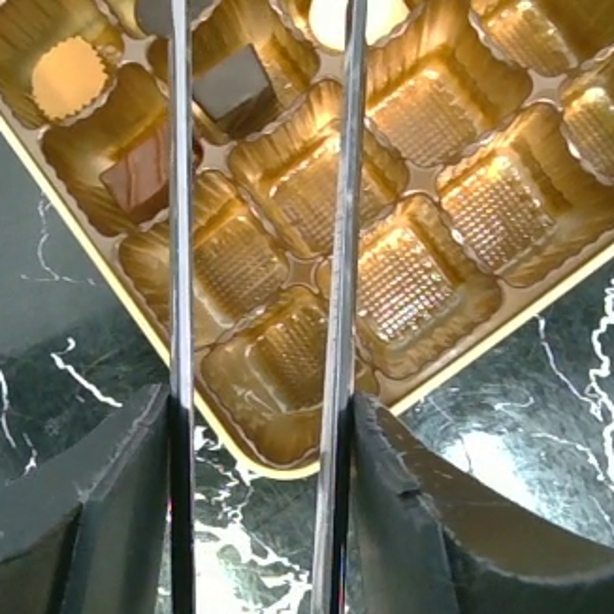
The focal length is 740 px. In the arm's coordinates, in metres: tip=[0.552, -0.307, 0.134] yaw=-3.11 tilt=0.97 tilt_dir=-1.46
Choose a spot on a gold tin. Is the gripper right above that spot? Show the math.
Gold tin: at (564, 91)
Where the gripper would land: (300, 407)
Gap right in the image ≈ 0.080 m
Gap up in the image ≈ 0.095 m
Image right, in the arm's axes = (cos(yaw), sin(yaw)) = (cos(-3.11), sin(-3.11)) = (-1.000, -0.032)
Image up, in the arm's axes = (-sin(yaw), cos(yaw)) = (0.032, -1.000)
Move = gap right × image right + gap up × image up = 0.080 × (-1.000, -0.032) + 0.095 × (0.032, -1.000) = (-0.077, -0.098) m
New position = tip + move = (0.552, -0.307) + (-0.077, -0.098) = (0.475, -0.405) m
Distance to move = √((-0.077)² + (-0.098)²) = 0.125 m
Lined up (within 0.02 m)? 0.125 ≥ 0.02, so no
